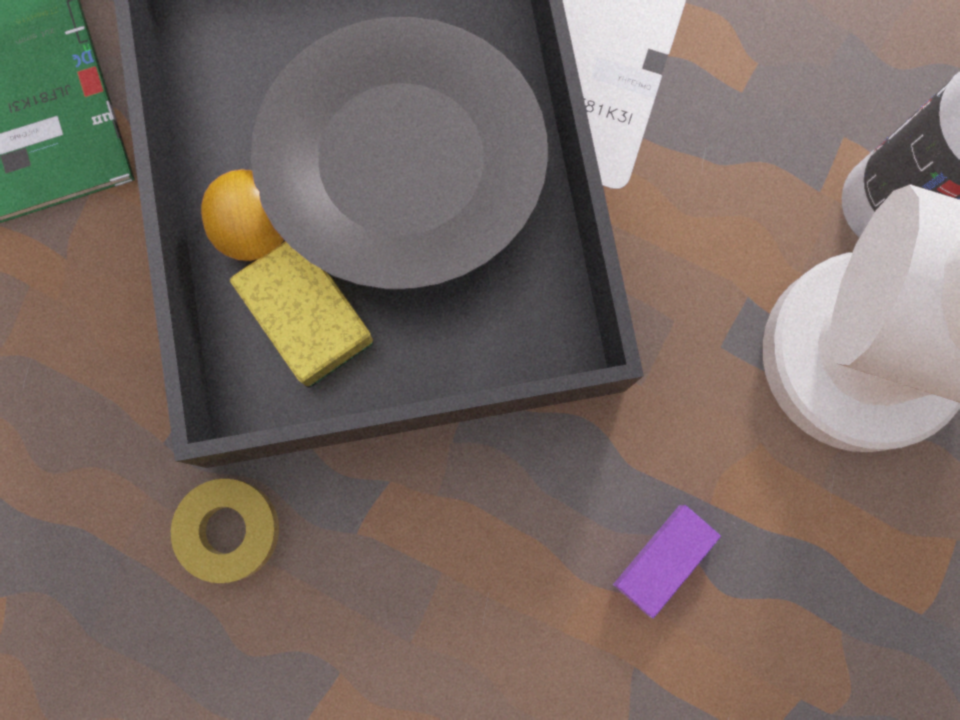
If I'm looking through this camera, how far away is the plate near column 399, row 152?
Somewhere near 67.2 centimetres.
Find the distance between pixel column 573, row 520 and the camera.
Somewhere near 67.6 centimetres.
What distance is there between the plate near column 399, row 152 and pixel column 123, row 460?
Looks like 28.9 centimetres.
